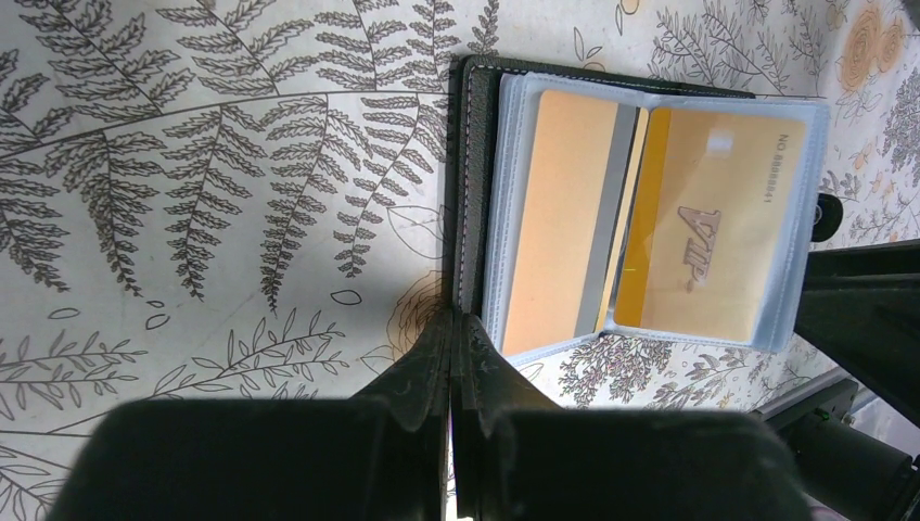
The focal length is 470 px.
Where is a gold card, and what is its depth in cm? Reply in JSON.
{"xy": [719, 157], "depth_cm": 16.5}
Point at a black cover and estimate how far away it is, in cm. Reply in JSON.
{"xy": [477, 80], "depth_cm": 13.2}
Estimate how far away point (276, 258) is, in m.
0.120
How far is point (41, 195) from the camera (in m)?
0.091
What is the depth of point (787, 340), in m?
0.177
